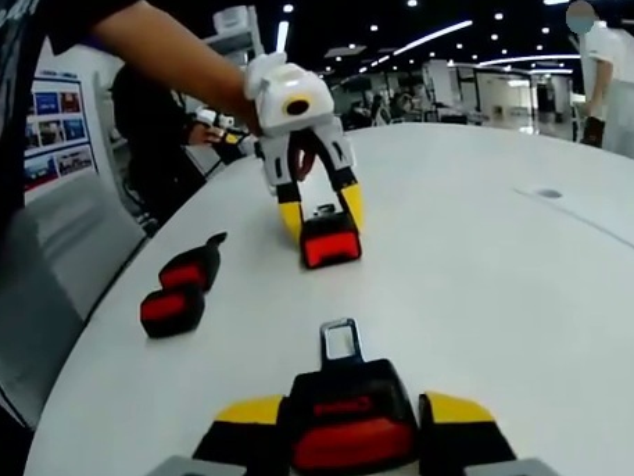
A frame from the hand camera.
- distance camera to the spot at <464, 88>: 16.7 feet
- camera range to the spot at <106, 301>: 1.0 feet
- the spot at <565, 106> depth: 11.8 feet
